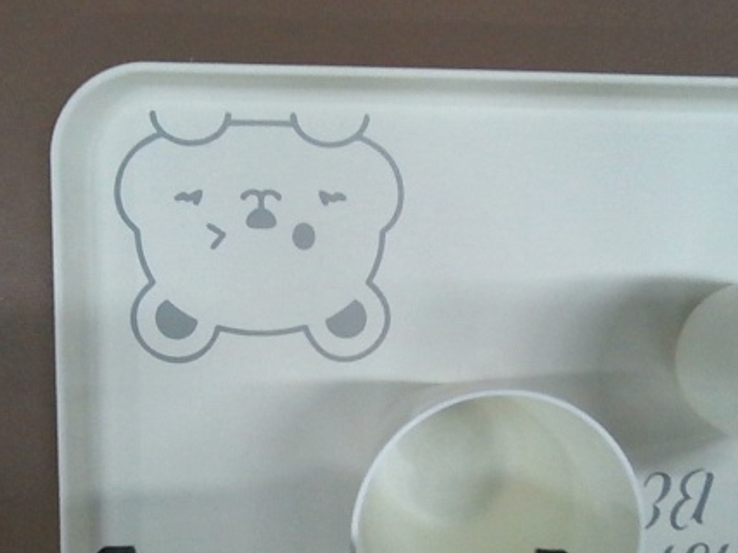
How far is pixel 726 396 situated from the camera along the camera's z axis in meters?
0.212

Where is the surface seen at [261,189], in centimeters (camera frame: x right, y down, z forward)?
(-3.9, -3.1, 24.7)

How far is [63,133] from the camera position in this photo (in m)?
0.233

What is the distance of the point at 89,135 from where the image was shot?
0.792 ft

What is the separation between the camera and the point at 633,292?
25.4 centimetres

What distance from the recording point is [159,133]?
9.66 inches

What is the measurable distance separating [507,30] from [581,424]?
15.3cm

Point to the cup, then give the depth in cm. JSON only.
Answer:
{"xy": [495, 533], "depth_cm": 24.7}

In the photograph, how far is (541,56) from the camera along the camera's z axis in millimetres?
257

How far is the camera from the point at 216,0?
0.251 m

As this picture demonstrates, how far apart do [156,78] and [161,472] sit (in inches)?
5.55

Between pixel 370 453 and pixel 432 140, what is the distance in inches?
4.65

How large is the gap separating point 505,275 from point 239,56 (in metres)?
0.126

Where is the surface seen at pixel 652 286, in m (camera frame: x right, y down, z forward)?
(0.108, 0.004, 0.254)

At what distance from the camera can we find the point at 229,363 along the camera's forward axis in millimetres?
245
